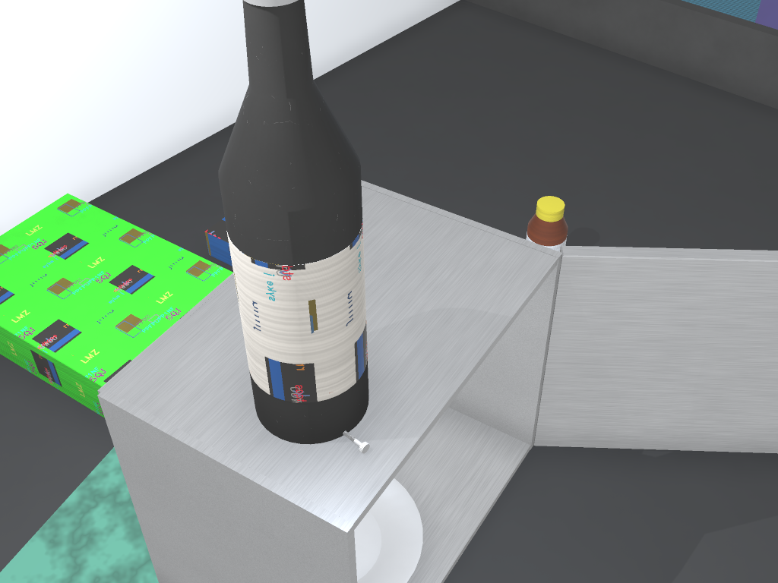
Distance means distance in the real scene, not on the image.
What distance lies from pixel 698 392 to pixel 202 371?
1.466 ft

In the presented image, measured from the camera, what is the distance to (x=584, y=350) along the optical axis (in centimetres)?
79.8

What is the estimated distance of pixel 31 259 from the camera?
1.02 metres

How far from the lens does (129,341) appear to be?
924mm

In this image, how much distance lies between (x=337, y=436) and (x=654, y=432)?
0.39 metres

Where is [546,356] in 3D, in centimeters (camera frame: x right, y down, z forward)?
(13.8, 5.7, 80.9)

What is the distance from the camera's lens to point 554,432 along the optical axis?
87.3 cm

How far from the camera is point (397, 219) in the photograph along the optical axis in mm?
768

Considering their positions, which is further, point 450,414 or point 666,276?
point 450,414

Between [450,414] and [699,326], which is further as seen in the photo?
[450,414]

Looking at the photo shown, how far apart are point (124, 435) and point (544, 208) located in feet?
1.77

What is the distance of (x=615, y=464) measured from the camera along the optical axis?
87.4 cm

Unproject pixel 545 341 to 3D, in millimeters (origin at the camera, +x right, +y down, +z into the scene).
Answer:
(133, 43, 791)

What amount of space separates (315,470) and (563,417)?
349mm

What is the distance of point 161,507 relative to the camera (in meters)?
0.68

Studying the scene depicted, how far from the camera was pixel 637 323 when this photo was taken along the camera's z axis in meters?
0.77

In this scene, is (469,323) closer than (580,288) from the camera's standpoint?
Yes
